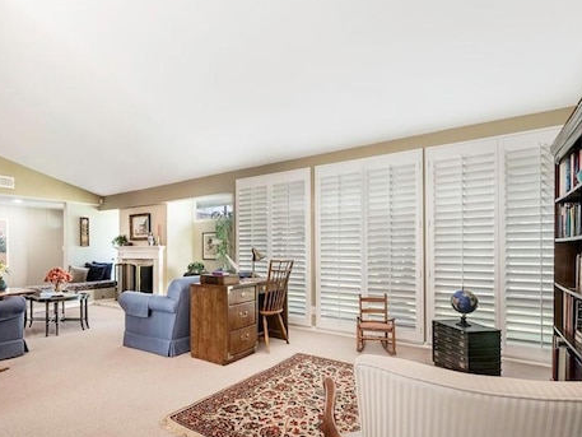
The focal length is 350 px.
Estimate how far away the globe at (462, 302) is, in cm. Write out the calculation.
Endpoints: (450, 302), (478, 302)
Physical size ≈ 25.6 cm
Size in the image = 478 - 450 = 28 px
Depth = focal length · physical size / size in the image = 350 · 25.6 / 28 = 320.0 cm
